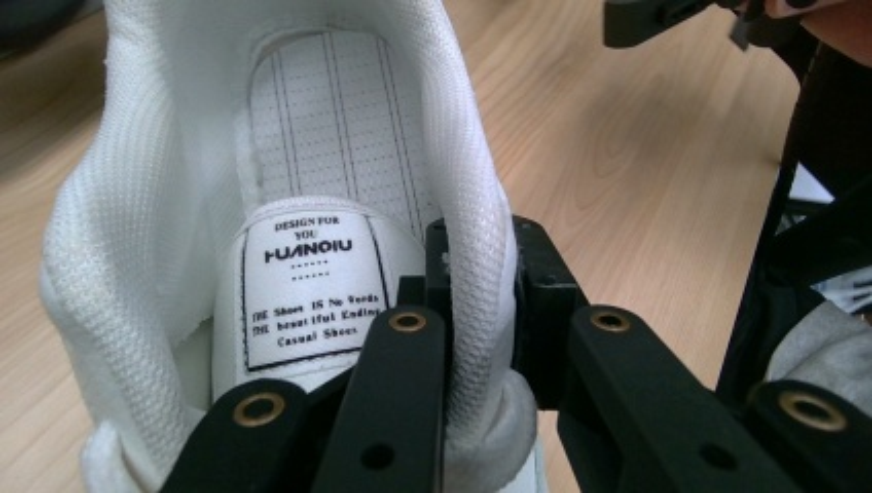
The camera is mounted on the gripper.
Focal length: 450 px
**Question:** please estimate depth for the printed insole label near 313,272
Reply in plain English.
**Answer:** The printed insole label near 313,272 is at a depth of 0.124 m.

**Question:** How wide does the printed insole label near 313,272 measure? Reply in plain English.
**Answer:** The span of the printed insole label near 313,272 from edge to edge is 0.038 m.

**Question:** In this picture, how far from the camera is the white shoe near 293,126? Reply in plain English.
**Answer:** The camera sees the white shoe near 293,126 at a depth of 0.164 m.

